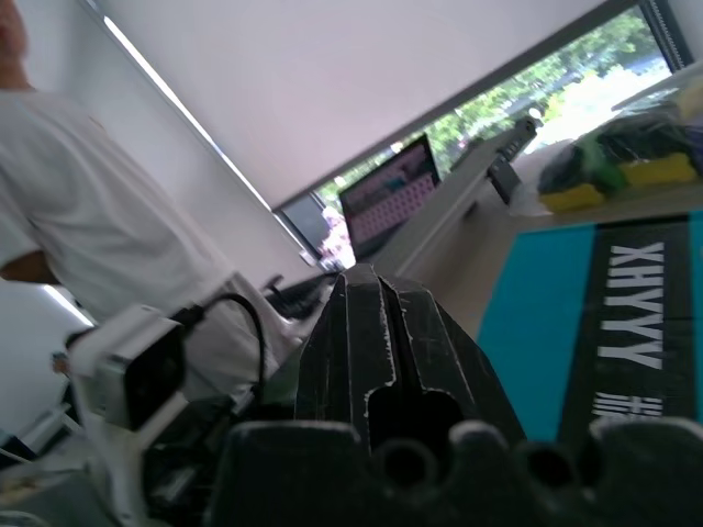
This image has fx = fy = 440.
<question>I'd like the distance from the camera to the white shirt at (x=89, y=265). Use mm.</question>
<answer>953 mm</answer>
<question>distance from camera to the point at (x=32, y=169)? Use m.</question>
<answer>0.926 m</answer>
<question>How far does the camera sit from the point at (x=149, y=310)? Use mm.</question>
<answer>209 mm</answer>
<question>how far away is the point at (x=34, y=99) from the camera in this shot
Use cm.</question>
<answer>94.7 cm</answer>
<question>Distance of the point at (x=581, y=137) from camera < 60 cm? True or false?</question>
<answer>True</answer>
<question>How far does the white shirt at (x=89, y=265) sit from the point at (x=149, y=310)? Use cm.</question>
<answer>88.4 cm</answer>
